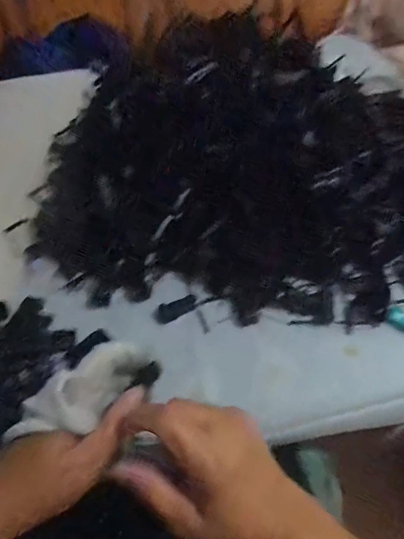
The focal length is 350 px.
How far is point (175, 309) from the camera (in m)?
0.41
